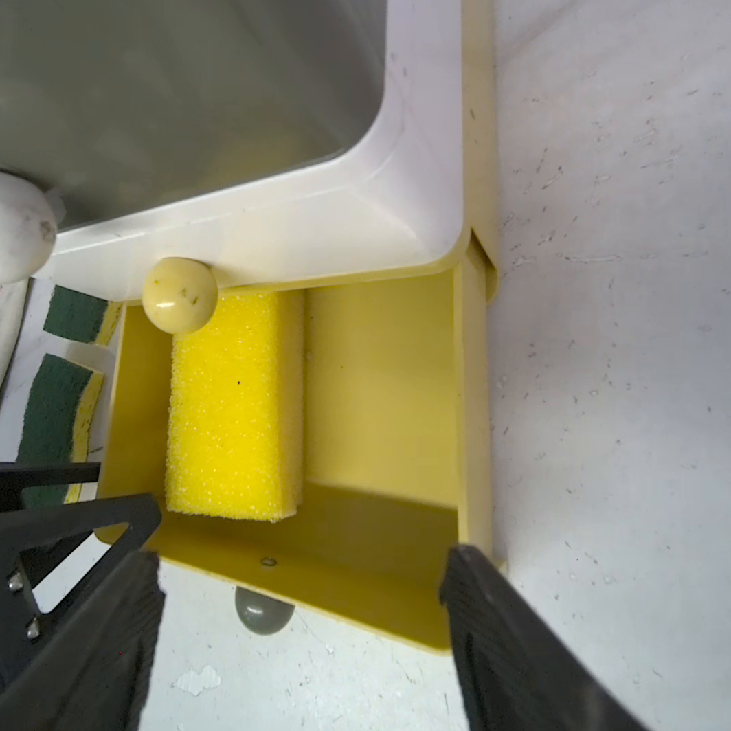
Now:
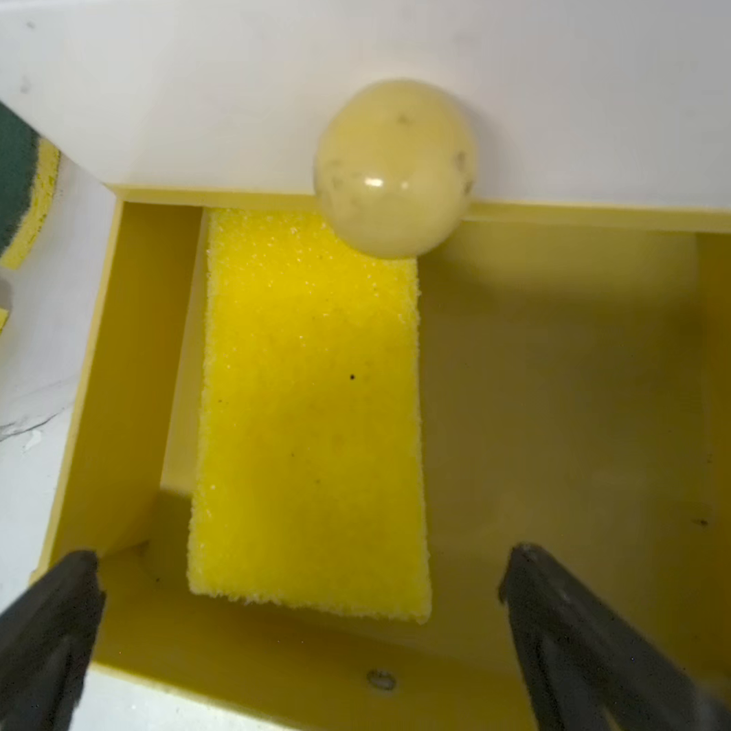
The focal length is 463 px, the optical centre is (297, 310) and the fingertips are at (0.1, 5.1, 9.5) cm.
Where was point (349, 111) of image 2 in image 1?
[150, 276]
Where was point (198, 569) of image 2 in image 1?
[169, 498]
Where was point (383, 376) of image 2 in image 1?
[254, 380]
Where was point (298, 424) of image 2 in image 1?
[212, 412]
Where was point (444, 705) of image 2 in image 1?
[296, 573]
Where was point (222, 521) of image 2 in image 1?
[179, 470]
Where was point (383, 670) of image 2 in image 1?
[270, 556]
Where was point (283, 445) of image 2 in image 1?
[206, 425]
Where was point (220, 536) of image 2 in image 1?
[178, 478]
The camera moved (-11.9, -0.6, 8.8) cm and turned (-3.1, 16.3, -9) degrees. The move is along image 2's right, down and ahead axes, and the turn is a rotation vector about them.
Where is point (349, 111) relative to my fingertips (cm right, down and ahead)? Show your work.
Match in image 1: (150, 276)
Lens distortion: small
With the camera's turn undone = (150, 276) rotated by (3.1, -16.3, 9) degrees = (-5, 206)
Disparity in x = -5 - 349 = -354 px
Pixels from centre = -5 - 297 = -302 px
Depth = (focal length * move right - pixels from centre * move ahead) / disparity = (463 * (-11.9) - (-302) * 8.8) / (-354) = (-5509.7 - (-2657.6)) / (-354) = -2852.1 / (-354) = 8.1 cm
Right of the camera ~ 0.9 cm
Down from the camera ~ -3.2 cm
Offset = (right, down, depth) - fingertips = (0.9, -3.2, 8.1) - (0.1, 5.1, 9.5) = (0.8, -8.3, -1.4) cm
Is that point where the fingertips would close? no
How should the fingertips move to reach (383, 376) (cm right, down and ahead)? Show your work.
Match in image 1: (254, 380)
Lens distortion: small
With the camera's turn undone = (254, 380) rotated by (3.1, -16.3, 9) degrees = (105, 340)
Disparity in x = 105 - 383 = -278 px
Pixels from centre = 105 - 297 = -192 px
Depth = (focal length * move right - pixels from centre * move ahead) / disparity = (463 * (-11.9) - (-192) * 8.8) / (-278) = (-5509.7 - (-1689.6)) / (-278) = -3820.1 / (-278) = 13.7 cm
Right of the camera ~ 2.5 cm
Down from the camera ~ 1.8 cm
Offset = (right, down, depth) - fingertips = (2.5, 1.8, 13.7) - (0.1, 5.1, 9.5) = (2.4, -3.3, 4.2) cm
Is that point where the fingertips would close? no
